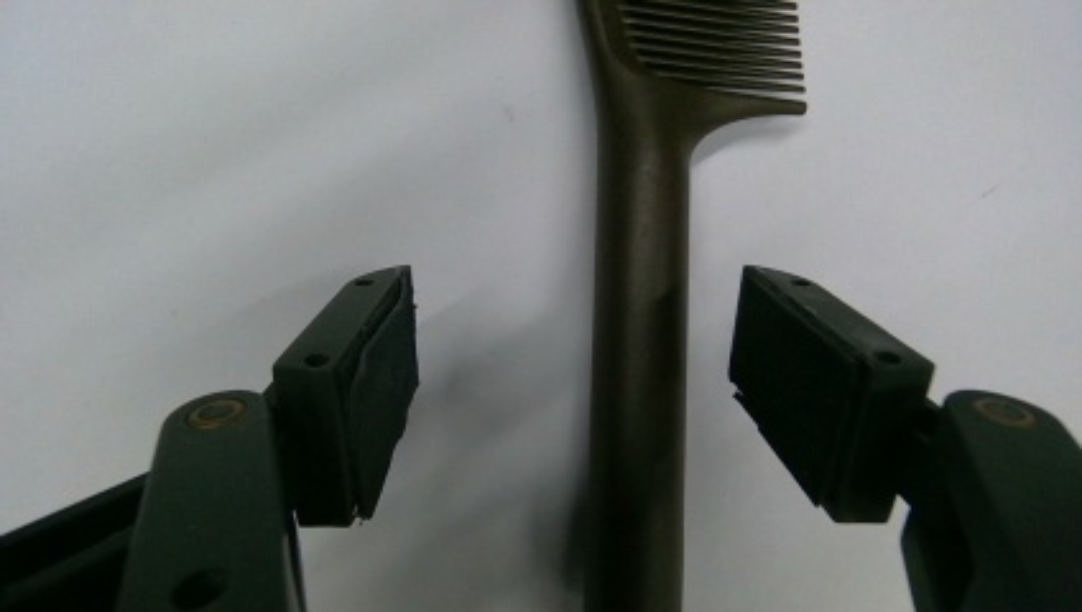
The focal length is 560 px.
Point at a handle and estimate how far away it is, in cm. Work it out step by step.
Pixel: (641, 274)
Edge pixels: (592, 366), (684, 369)
Apparent span = √((684 − 592)² + (369 − 366)²) = 92 px
Physical span ≈ 1.8 cm
Depth = focal length × physical span ÷ apparent span = 560 × 1.8 ÷ 92 = 11.0 cm
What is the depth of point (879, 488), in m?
0.07
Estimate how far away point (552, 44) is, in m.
0.12
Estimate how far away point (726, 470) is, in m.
0.12
